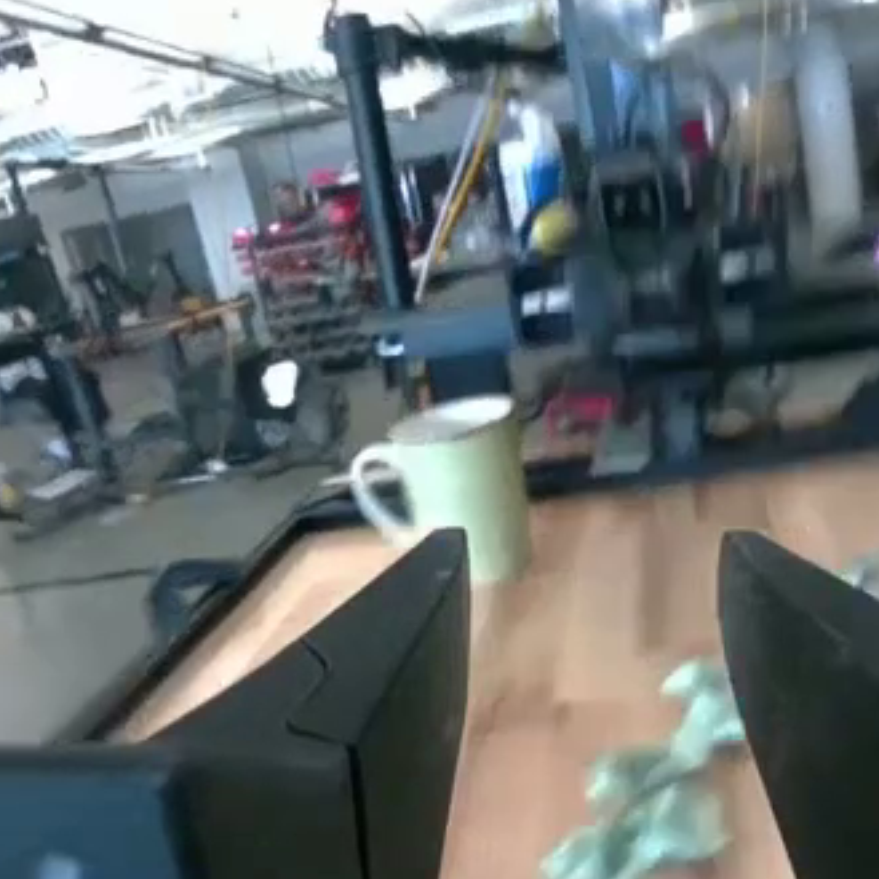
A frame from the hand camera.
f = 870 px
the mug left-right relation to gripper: Left.
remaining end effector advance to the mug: 13.8 in.
